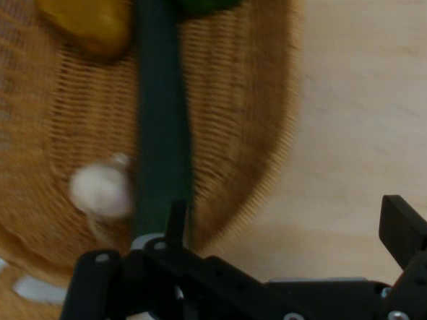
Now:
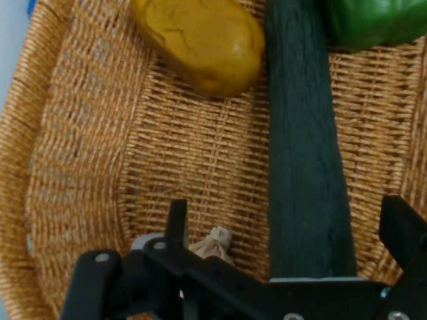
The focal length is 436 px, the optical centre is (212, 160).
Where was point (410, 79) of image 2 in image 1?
[241, 29]
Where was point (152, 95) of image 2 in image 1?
[63, 68]
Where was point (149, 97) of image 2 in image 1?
[61, 70]
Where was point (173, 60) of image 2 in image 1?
[67, 34]
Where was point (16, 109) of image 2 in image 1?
out of view
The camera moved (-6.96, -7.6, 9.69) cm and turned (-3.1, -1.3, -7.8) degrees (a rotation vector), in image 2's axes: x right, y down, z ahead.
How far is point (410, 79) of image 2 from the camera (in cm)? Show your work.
Match in image 1: (241, 29)
Lens distortion: small
Without the rotation = (241, 29) rotated by (3.1, 1.3, 7.8) degrees = (271, 9)
Parallax in x = 271 - 410 = -139 px
Pixels from centre = 271 - 212 = 59 px
Depth = (focal length * move right - pixels from centre * move ahead) / parallax = (436 * (-6.96) - 59 * 9.69) / (-139) = (-3034.56 - 571.71) / (-139) = -3606.27 / (-139) = 25.9 cm
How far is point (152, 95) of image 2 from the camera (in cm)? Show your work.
Match in image 1: (63, 68)
Lens distortion: small
Without the rotation = (63, 68) rotated by (3.1, 1.3, 7.8) degrees = (87, 25)
Parallax in y = 25 - 95 = -70 px
Pixels from centre = 25 - 160 = -135 px
Depth = (focal length * move down - pixels from centre * move ahead) / parallax = (436 * (-7.6) - (-135) * 9.69) / (-70) = (-3313.6 - (-1308.15)) / (-70) = -2005.45 / (-70) = 28.6 cm
